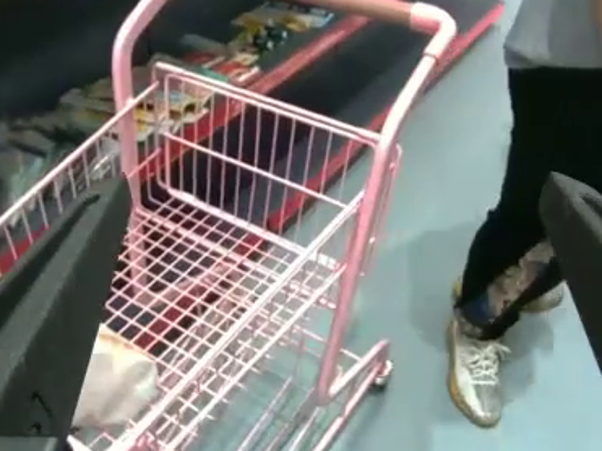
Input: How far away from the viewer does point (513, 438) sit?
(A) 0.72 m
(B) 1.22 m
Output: (B) 1.22 m
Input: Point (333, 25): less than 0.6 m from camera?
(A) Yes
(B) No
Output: (B) No
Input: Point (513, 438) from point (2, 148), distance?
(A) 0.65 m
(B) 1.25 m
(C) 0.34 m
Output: (B) 1.25 m
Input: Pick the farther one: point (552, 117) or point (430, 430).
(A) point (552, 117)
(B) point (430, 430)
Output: (B) point (430, 430)
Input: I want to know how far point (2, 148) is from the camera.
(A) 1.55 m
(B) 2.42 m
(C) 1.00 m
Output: (C) 1.00 m
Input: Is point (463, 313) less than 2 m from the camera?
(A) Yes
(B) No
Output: (A) Yes
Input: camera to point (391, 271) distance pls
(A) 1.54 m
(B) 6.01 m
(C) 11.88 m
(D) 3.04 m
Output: (A) 1.54 m
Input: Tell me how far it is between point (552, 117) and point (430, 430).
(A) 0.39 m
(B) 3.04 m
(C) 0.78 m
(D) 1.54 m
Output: (C) 0.78 m
